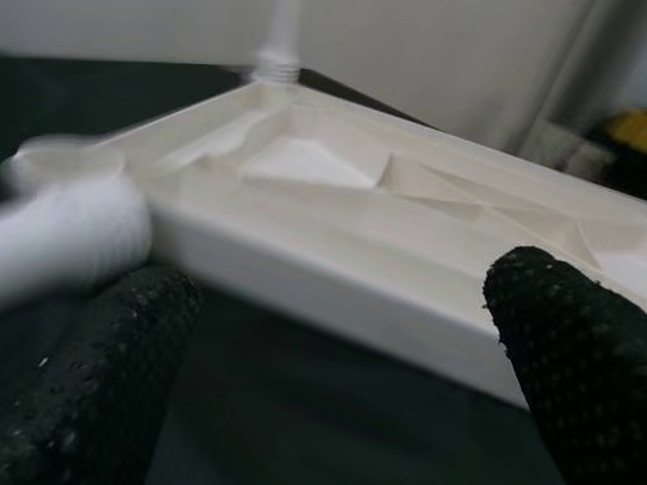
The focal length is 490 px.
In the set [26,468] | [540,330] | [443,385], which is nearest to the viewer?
[26,468]

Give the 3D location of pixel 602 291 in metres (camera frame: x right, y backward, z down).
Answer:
(0.045, -0.079, 0.008)

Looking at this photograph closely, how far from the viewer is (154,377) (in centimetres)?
7.3

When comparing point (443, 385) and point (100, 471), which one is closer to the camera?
point (100, 471)

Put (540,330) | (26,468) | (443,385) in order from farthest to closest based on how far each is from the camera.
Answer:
(443,385) > (540,330) > (26,468)

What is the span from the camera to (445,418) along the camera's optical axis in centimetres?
20.2

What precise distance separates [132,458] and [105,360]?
0.014 meters

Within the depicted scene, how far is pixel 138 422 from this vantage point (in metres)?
0.067

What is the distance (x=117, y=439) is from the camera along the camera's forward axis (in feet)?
0.203

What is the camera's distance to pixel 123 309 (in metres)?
0.073

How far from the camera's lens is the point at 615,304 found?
74mm

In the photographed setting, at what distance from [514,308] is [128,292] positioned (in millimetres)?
68

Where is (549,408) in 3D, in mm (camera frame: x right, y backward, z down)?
(37, -79, 27)

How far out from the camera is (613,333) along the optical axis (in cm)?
6.8

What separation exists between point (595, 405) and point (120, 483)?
0.215ft

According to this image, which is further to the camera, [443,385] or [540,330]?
[443,385]

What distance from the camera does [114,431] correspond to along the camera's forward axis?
0.061m

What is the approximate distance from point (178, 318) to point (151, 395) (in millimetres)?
16

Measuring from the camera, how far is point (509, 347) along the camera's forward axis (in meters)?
0.095

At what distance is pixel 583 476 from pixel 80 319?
0.079 m

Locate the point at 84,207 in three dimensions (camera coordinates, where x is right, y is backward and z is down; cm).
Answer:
(-10.2, -20.3, -1.5)

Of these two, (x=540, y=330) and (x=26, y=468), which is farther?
(x=540, y=330)

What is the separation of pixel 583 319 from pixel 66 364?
72 millimetres
